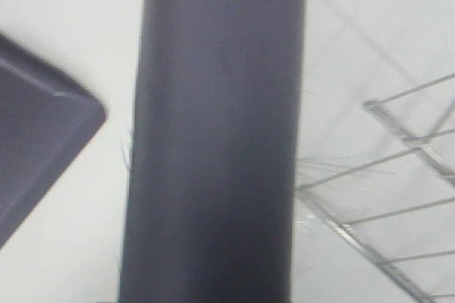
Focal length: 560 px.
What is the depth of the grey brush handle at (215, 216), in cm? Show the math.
Physical span ≈ 2.9 cm
Edge pixels: (126, 212), (292, 220)
Span in the image = √((292 − 126)² + (220 − 212)²) = 166 px
Depth = focal length × physical span ÷ span in the image = 560 × 2.9 ÷ 166 = 9.8 cm
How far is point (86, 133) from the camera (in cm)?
32.3
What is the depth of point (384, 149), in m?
0.38
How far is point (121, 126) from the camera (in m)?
0.33
